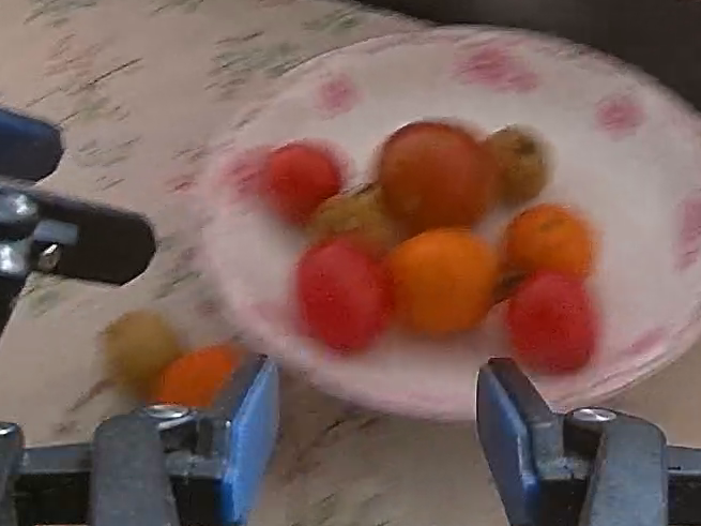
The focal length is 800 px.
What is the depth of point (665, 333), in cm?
21.9
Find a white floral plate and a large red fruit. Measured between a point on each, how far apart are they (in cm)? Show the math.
White floral plate: pixel (638, 164), depth ≈ 28.7 cm
Large red fruit: pixel (341, 280), depth ≈ 23.3 cm
Offset in the image plane ≈ 11.3 cm
Depth offset = 28.7 − 23.3 = 5.4 cm
Straight-line distance = √(offset in the image plane² + depth offset²) = √(11.3² + 5.4²) = 12.5 cm
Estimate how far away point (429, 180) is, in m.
0.25
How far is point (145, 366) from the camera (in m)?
0.23
